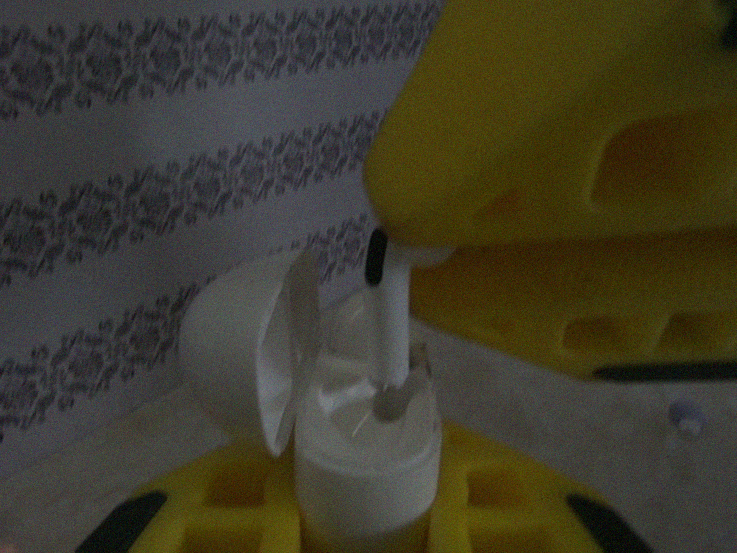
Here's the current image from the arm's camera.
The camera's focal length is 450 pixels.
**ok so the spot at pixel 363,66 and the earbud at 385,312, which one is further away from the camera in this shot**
Checking the spot at pixel 363,66 against the earbud at 385,312, the farther from the camera turns out to be the spot at pixel 363,66.

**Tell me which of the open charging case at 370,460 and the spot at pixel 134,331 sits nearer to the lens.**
Looking at the open charging case at 370,460 and the spot at pixel 134,331, the camera sits closer to the open charging case at 370,460.

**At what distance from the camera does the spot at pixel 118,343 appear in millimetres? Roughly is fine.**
From the viewpoint of this photo, the spot at pixel 118,343 is 468 mm away.

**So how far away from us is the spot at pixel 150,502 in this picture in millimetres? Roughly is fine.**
The spot at pixel 150,502 has a depth from the camera of 59 mm.

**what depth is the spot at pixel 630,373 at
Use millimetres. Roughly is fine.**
From the lens, the spot at pixel 630,373 is about 69 mm away.

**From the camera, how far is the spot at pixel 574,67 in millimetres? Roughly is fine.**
In camera coordinates, the spot at pixel 574,67 has a depth of 37 mm.

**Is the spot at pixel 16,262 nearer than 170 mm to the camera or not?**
No.

